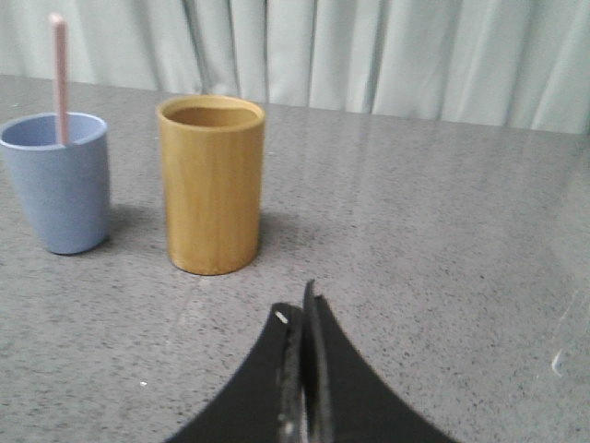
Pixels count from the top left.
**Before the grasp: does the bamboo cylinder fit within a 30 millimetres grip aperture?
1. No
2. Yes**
1. No

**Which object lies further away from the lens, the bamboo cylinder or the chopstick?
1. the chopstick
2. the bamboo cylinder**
2. the bamboo cylinder

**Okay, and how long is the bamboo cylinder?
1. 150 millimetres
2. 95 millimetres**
1. 150 millimetres

